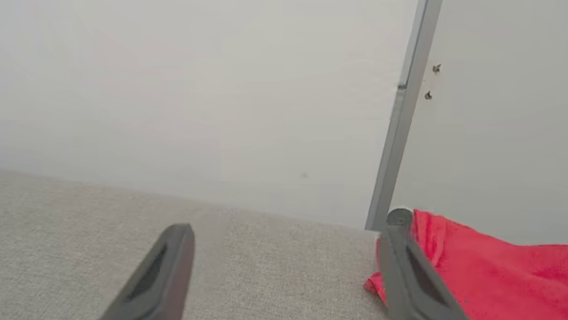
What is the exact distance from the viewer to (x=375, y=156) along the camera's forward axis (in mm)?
568

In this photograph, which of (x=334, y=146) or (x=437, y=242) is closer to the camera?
(x=437, y=242)

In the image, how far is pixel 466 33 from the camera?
1.907ft

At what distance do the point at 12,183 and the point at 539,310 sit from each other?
447 mm

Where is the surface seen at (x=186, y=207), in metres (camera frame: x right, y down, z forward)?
(-0.090, 0.044, 0.431)

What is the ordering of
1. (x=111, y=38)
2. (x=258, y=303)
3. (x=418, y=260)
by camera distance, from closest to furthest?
1. (x=418, y=260)
2. (x=258, y=303)
3. (x=111, y=38)

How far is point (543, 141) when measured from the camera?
0.640 m

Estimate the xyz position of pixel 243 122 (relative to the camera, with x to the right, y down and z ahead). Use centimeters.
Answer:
(-4.9, -4.5, 55.8)

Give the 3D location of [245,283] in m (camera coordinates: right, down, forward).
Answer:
(-0.027, 0.089, 0.336)

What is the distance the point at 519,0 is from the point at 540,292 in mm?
382

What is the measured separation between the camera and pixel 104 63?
0.541 m

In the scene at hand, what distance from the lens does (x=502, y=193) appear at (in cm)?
67.7

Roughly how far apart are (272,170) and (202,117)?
108mm

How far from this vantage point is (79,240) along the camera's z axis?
1.168 feet

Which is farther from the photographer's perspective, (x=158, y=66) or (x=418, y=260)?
(x=158, y=66)

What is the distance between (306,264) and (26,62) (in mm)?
415

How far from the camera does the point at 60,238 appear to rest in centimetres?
35.5

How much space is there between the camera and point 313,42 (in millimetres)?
508

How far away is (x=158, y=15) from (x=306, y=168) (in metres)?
0.247

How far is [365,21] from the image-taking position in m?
0.495

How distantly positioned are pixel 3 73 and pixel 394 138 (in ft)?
1.590

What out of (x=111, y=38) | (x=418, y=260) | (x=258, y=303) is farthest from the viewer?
(x=111, y=38)
